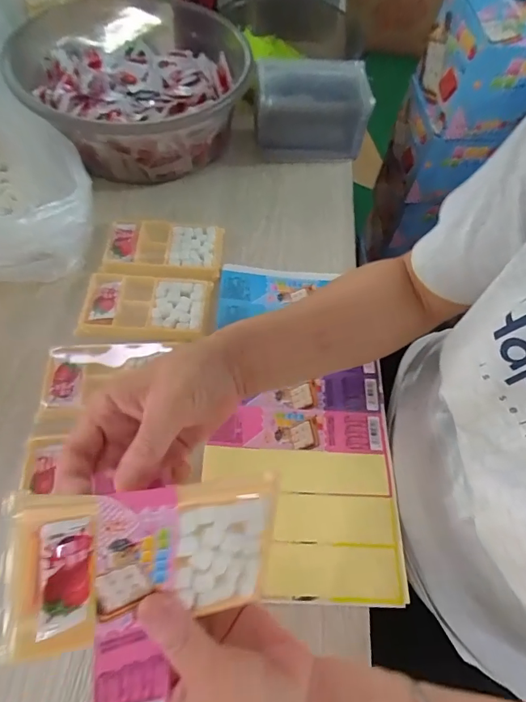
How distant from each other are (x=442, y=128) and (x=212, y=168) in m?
0.366

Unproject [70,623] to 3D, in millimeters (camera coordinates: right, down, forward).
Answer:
(-91, 129, 195)

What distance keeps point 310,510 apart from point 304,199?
47.1 centimetres

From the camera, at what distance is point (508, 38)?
53.8 centimetres

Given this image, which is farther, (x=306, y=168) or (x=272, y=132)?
(x=306, y=168)

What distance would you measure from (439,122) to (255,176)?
31.4 cm

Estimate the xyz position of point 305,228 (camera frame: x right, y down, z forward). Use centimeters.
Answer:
(7.1, -20.4, 68.4)

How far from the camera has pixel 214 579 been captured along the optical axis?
224 mm

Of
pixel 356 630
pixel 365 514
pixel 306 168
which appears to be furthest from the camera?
pixel 306 168

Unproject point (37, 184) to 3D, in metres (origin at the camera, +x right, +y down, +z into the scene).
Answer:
(-0.254, -0.188, 0.463)

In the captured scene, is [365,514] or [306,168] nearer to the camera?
[365,514]

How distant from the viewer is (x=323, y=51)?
87.9 centimetres

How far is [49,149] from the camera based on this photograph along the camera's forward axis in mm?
452

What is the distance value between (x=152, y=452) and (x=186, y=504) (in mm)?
37

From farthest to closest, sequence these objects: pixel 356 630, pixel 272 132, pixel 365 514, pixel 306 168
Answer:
1. pixel 306 168
2. pixel 272 132
3. pixel 365 514
4. pixel 356 630

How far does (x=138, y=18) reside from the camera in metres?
0.650

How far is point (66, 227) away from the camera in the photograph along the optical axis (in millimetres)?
435

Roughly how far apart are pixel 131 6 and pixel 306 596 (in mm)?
809

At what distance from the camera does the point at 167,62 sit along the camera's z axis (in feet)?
1.968

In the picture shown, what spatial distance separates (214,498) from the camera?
0.218 metres

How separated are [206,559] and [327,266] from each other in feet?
1.944

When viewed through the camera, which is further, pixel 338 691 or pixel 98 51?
pixel 98 51

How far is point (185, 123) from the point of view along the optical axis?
0.460 metres
